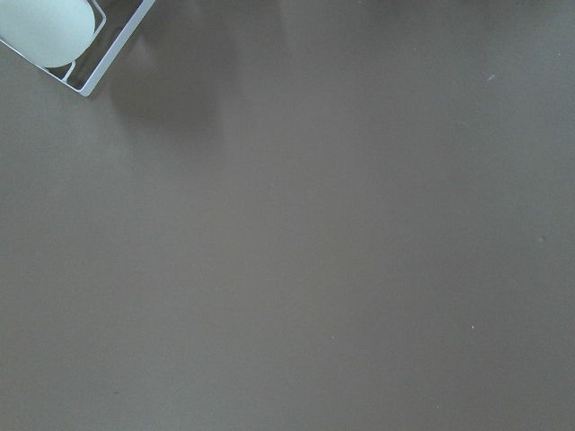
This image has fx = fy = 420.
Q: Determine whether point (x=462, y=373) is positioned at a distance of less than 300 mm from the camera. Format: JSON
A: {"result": false}
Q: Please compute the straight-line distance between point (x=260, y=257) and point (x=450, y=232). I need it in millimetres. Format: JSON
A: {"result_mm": 186}
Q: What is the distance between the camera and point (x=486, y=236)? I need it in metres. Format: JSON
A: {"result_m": 0.401}
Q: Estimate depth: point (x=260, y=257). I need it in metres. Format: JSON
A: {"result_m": 0.415}
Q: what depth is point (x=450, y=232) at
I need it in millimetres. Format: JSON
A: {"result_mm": 404}
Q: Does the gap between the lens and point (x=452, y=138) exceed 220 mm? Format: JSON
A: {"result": true}
